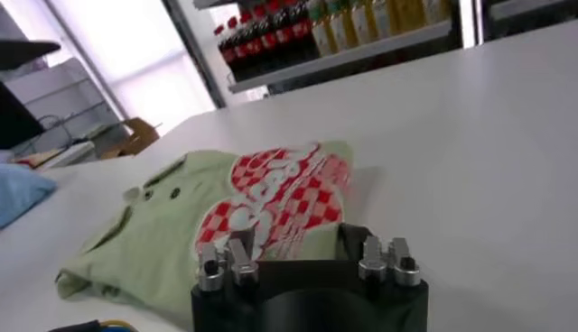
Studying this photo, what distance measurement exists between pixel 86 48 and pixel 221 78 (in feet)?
4.449

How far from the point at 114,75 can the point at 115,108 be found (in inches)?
14.43

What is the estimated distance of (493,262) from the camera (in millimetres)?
176

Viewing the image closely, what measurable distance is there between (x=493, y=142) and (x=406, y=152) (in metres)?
0.073

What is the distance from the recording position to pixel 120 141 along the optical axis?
2890mm

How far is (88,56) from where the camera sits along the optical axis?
255.8cm

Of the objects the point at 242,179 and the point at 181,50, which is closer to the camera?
the point at 242,179

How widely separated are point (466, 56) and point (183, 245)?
0.446m

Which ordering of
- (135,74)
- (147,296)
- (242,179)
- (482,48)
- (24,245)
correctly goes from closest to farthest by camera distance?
(147,296)
(242,179)
(482,48)
(24,245)
(135,74)

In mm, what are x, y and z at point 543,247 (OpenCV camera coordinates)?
(145, 45, 172)

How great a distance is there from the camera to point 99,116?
9.297 feet

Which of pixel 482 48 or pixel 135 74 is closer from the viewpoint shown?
pixel 482 48

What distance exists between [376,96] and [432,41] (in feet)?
2.627

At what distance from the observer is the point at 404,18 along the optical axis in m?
0.929

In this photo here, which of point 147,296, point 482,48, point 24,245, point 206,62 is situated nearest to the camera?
point 147,296

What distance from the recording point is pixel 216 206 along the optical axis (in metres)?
0.272

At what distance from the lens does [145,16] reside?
6.931ft

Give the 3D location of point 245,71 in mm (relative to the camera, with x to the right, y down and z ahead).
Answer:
(-203, -420, 1282)

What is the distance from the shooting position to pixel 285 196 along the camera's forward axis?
254 mm

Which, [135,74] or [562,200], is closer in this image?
[562,200]

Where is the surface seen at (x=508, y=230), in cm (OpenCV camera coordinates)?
(13.7, 3.9, 18.9)

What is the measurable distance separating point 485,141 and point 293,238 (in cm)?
19.3

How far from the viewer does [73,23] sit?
7.899ft
